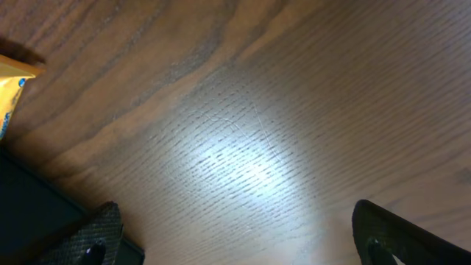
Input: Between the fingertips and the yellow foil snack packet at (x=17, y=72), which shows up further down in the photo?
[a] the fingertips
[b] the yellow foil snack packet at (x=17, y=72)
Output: a
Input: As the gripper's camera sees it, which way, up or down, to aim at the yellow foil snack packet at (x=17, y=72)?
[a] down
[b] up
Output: b
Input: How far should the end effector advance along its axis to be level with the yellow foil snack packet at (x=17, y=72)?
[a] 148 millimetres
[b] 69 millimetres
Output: b
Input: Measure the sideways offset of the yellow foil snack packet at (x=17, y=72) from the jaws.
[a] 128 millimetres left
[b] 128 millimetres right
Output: a
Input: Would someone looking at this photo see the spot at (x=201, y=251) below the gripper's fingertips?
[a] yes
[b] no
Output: a
